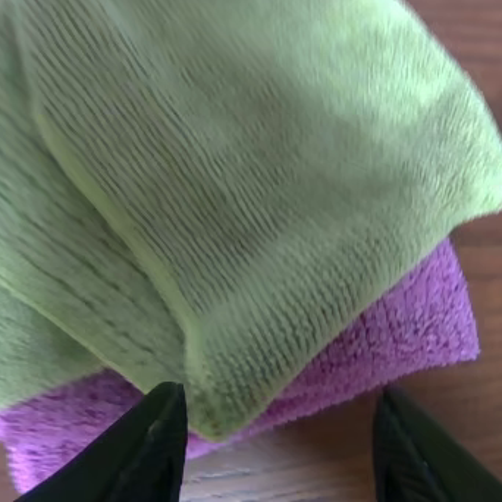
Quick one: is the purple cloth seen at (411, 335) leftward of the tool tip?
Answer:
Nope.
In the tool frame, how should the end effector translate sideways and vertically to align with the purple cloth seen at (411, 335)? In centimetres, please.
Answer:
Right by 4.4 cm, down by 2.3 cm.
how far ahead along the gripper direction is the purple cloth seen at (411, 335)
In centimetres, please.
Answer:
5.3 cm.
